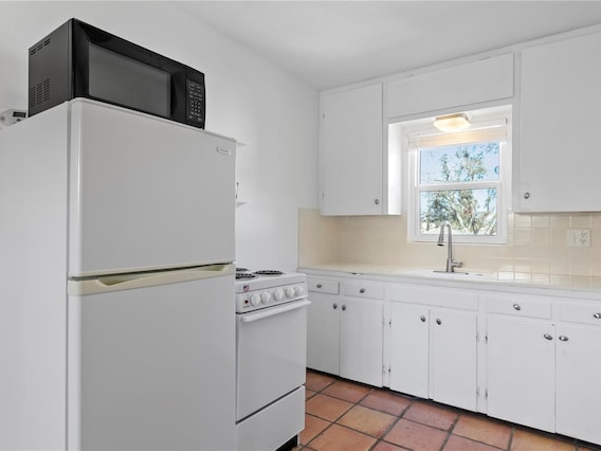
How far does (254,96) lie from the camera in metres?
2.84

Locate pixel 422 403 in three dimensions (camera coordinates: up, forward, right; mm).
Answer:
(-1221, 2636, 838)

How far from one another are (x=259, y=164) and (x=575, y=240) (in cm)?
229

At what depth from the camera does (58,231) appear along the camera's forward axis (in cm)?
123

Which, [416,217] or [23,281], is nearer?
[23,281]

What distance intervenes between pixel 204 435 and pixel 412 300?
165 cm

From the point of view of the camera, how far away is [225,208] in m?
1.67

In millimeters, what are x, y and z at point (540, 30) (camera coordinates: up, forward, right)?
(1239, 2419, 1522)

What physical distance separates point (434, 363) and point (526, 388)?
0.55 metres

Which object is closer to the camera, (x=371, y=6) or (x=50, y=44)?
(x=50, y=44)

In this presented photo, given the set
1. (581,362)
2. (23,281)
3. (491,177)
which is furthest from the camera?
(491,177)

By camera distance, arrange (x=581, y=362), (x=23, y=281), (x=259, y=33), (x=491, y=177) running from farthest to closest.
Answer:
(x=491, y=177), (x=259, y=33), (x=581, y=362), (x=23, y=281)

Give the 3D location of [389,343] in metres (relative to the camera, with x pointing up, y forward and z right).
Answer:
(-0.85, 2.80, 0.65)

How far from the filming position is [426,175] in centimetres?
337

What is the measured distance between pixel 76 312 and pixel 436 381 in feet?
7.43

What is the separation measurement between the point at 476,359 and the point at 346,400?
0.92m

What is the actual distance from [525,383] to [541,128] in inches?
63.4

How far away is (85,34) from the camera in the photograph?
1355mm

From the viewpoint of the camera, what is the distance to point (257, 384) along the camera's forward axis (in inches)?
73.9

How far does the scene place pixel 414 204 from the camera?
3424 mm

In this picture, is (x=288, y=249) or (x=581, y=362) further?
(x=288, y=249)

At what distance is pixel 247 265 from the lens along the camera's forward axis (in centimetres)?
273

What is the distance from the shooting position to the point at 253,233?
2801 mm
